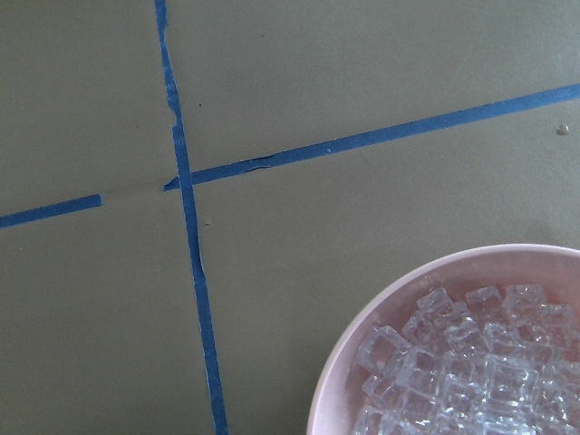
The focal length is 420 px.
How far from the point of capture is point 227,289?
31.5cm

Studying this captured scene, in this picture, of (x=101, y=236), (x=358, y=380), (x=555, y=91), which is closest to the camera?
(x=358, y=380)

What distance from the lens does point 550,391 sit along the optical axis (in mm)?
233

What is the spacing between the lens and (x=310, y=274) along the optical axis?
0.31m

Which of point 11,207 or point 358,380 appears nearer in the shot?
point 358,380

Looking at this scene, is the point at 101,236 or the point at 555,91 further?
the point at 101,236

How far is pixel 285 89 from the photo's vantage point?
1.075ft

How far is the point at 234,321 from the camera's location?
0.31m

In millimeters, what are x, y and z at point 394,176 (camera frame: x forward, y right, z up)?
(308, 76, 29)

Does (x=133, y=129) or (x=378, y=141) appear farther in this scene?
(x=133, y=129)

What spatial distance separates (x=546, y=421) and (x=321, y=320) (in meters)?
0.14

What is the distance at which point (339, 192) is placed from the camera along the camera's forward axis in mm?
312

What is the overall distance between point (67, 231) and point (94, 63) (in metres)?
0.14

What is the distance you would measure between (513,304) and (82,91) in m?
0.36

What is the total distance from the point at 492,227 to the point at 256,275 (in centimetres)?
17.2

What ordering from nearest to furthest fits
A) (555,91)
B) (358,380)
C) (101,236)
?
(358,380) → (555,91) → (101,236)

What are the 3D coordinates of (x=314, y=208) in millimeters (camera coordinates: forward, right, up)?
(313, 18, 5)

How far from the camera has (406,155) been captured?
0.31 meters

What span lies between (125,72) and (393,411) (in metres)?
0.33

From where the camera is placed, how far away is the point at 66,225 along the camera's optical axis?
1.120 feet

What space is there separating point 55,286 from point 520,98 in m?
0.38

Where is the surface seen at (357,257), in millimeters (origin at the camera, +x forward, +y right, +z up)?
(304, 48, -30)

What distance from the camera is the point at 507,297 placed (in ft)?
0.82
